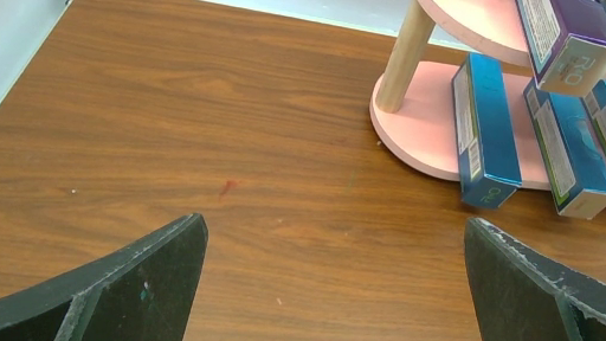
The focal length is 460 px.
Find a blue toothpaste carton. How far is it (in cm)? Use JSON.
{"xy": [487, 154], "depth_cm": 45.0}
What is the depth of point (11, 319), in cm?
7.1
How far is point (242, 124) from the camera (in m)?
0.504
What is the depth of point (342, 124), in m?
0.537
